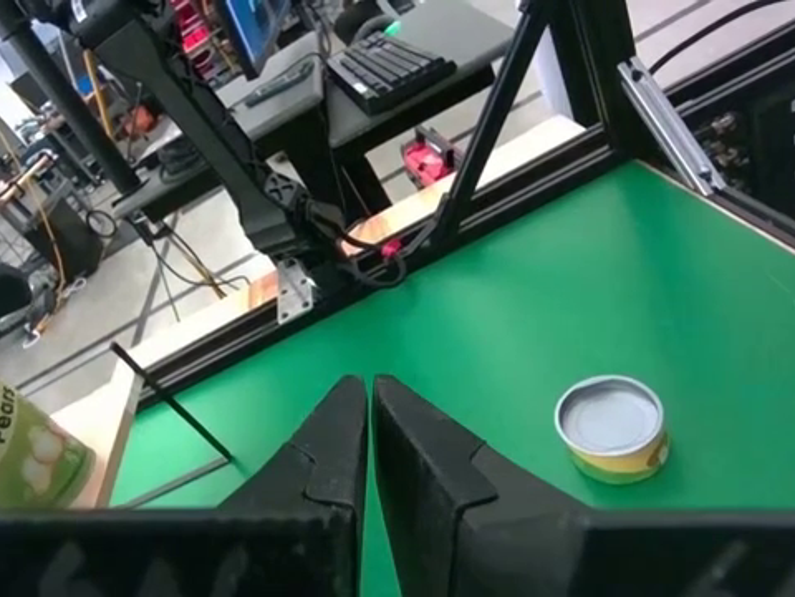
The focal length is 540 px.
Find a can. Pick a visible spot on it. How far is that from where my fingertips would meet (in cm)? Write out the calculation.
Where the fingertips would meet: pixel (369, 397), depth ≈ 11.0 cm
Can: pixel (610, 412), depth ≈ 34.9 cm
Ahead = object depth - fingertip depth = 34.9 - 11.0 = 23.9 cm
Right of the fingertips ≈ 18.0 cm
Down from the fingertips ≈ 5.2 cm
Straight-line distance = √(ahead² + right² + down²) = √(23.9² + 18.0² + 5.2²) = 30.4 cm
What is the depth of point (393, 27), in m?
1.180
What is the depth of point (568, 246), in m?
0.522
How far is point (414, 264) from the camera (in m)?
0.621
